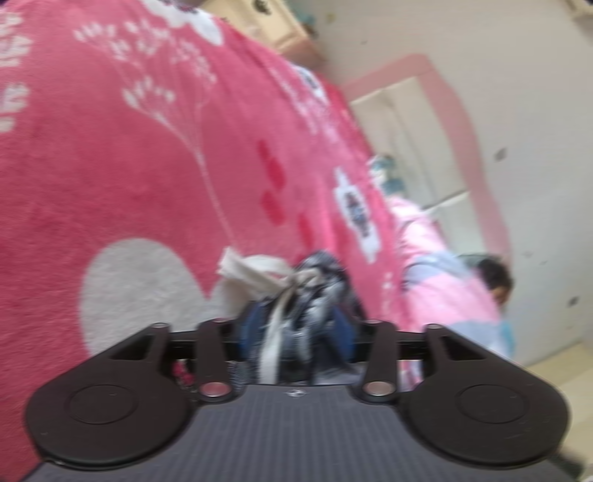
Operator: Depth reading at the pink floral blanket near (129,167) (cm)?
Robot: Looks like 16.2 cm.
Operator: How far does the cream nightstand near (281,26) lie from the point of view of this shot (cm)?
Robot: It's about 87.4 cm away.
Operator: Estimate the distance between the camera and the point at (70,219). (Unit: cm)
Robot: It's about 11.6 cm away.
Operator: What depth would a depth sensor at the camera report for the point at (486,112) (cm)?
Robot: Depth: 103.6 cm.
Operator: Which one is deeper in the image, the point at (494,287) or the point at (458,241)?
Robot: It's the point at (458,241).
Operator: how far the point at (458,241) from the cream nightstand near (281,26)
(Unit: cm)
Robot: Roughly 129.3 cm.
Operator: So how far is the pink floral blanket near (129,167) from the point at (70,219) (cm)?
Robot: They're about 6.2 cm apart.
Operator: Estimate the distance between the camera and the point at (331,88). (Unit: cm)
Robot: 101.6 cm.
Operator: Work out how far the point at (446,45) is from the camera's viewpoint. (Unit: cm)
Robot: That's 97.6 cm.
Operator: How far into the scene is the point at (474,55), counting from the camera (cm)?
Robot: That's 94.5 cm.
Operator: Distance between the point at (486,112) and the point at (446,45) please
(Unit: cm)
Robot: It's about 39.5 cm.
